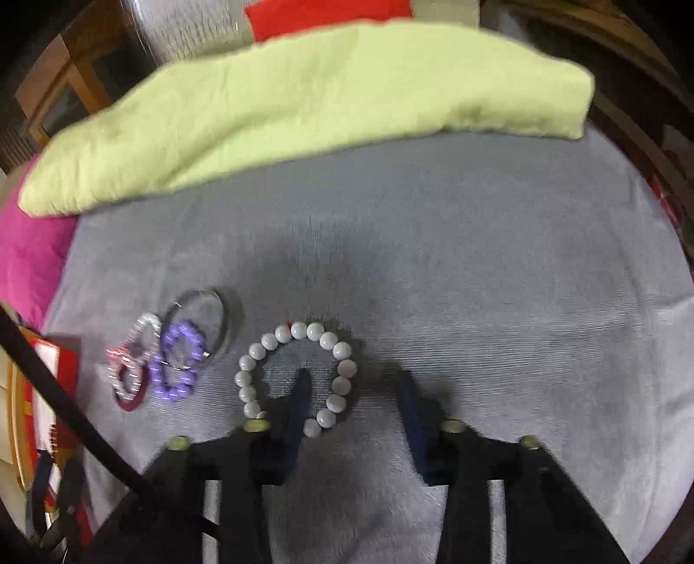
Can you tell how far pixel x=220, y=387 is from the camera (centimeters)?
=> 14.4
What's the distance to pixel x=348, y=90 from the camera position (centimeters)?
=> 19.3
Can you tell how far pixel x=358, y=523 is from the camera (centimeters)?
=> 10.4
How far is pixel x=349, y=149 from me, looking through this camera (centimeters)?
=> 21.4
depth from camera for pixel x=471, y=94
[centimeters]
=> 16.5
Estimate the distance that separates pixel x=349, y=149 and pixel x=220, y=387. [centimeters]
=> 21.9
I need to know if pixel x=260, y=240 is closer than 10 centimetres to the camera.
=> No.
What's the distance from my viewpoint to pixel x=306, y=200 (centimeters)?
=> 19.3
